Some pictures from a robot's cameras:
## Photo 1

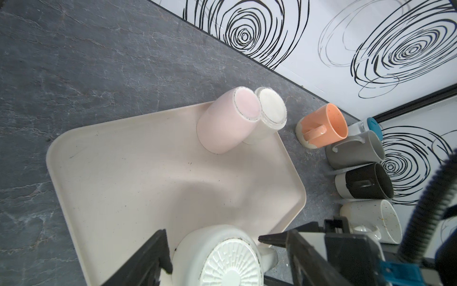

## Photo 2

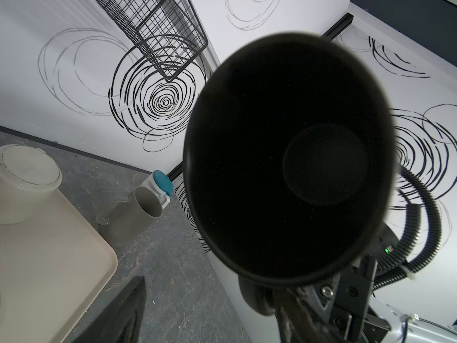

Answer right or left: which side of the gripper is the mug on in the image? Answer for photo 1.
right
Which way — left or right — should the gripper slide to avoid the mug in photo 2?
right
